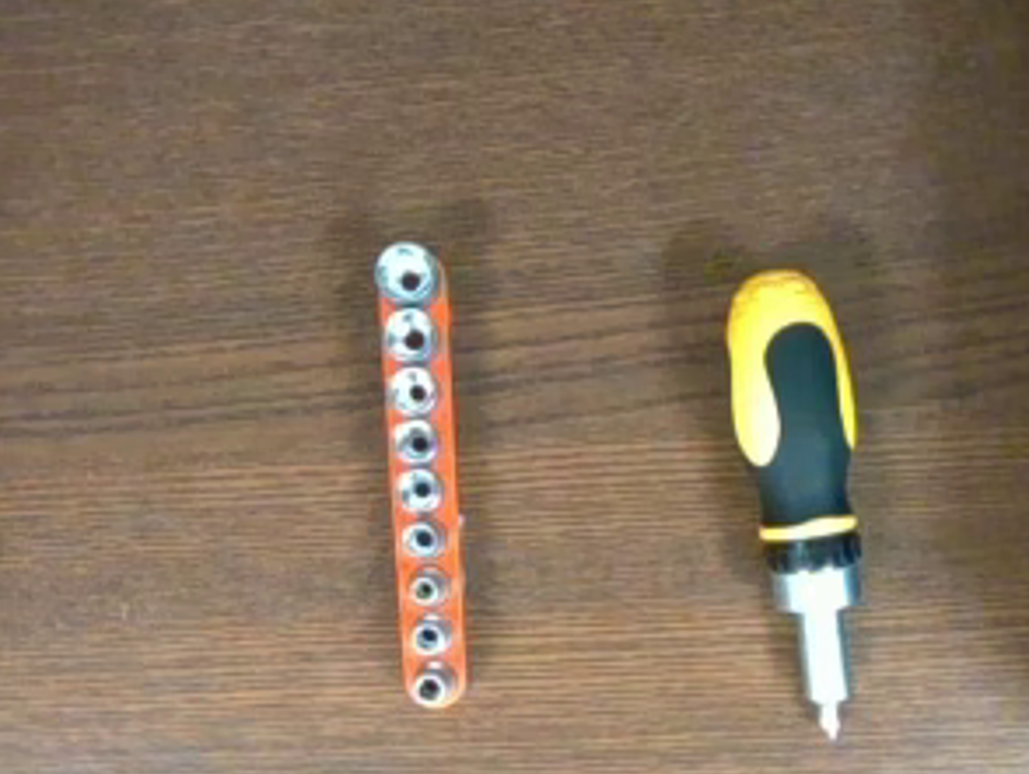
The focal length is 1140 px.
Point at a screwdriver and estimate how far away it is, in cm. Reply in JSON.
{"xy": [789, 355], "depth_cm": 27.5}
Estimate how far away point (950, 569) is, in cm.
30.4
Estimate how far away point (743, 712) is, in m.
0.31
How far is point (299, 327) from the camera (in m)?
0.31
